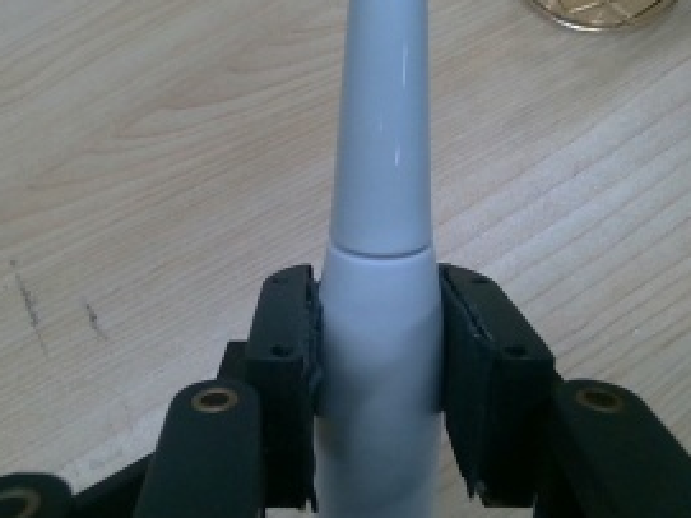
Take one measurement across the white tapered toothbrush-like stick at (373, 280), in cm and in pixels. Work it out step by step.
Real span ≈ 1.9 cm
Opposite edges: (322, 279), (437, 282)
Span in pixels = √((437 − 322)² + (282 − 279)²) = 115 px
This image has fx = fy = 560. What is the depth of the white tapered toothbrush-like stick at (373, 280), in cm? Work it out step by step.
Distance from the camera = focal length × real span / span in pixels = 560 × 1.9 / 115 = 9.3 cm
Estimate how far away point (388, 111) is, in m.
0.081
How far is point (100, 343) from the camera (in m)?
0.202
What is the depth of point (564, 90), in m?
0.208
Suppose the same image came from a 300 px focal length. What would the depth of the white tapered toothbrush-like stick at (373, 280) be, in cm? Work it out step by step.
Distance from the camera = focal length × real span / span in pixels = 300 × 1.9 / 115 = 5.0 cm
